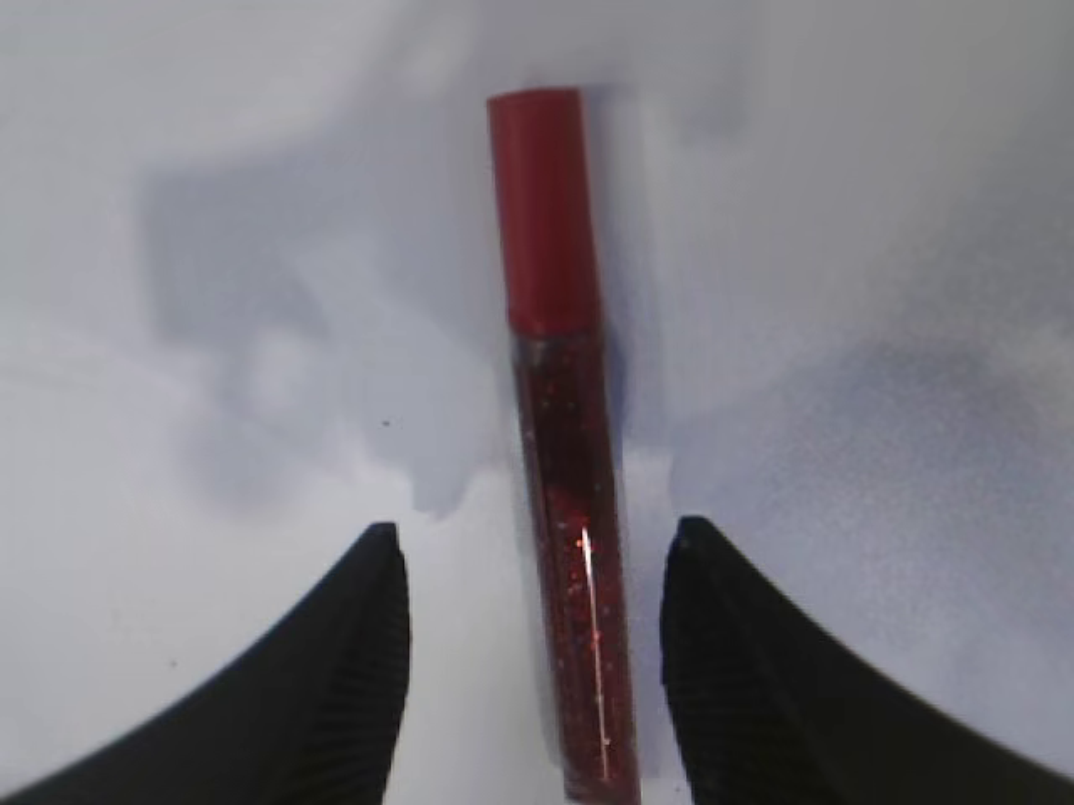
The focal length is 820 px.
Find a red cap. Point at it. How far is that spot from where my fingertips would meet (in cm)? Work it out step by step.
Where the fingertips would meet: pixel (532, 542), depth ≈ 12.1 cm
Red cap: pixel (547, 218), depth ≈ 10.9 cm
Forward = object depth − fingertip depth = 10.9 − 12.1 = -1.2 cm
Right of the fingertips ≈ 0.2 cm
Down from the fingertips ≈ -4.5 cm
Straight-line distance = √(forward² + right² + down²) = √((-1.2)² + 0.2² + (-4.5)²) = 4.7 cm
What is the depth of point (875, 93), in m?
0.114
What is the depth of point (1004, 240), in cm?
12.1
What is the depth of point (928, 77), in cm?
11.3
